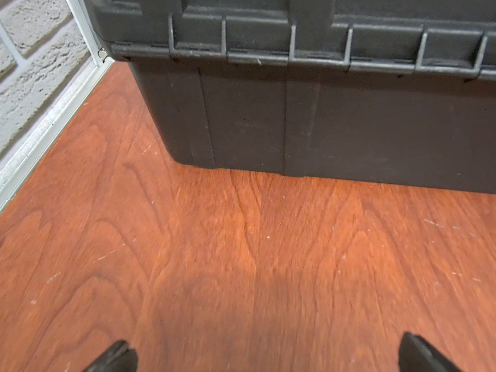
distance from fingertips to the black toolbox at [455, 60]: 13.6 centimeters
